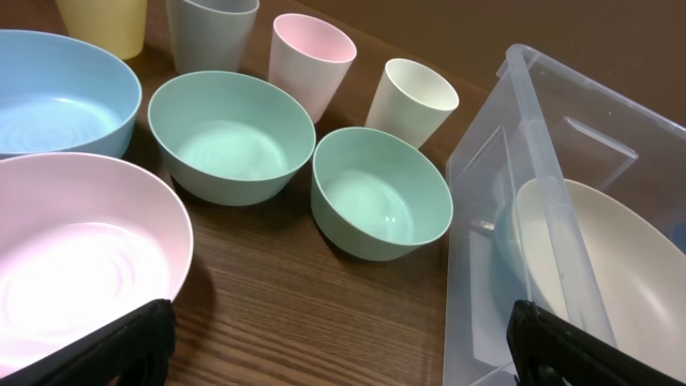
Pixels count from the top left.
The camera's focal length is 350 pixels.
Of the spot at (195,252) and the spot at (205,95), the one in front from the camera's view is the spot at (195,252).
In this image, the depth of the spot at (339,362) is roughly 21 cm.
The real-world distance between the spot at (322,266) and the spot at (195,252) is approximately 9 cm.
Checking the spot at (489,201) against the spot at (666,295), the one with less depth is the spot at (489,201).
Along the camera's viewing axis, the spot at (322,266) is 25 cm out.
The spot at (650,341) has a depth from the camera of 28 cm.
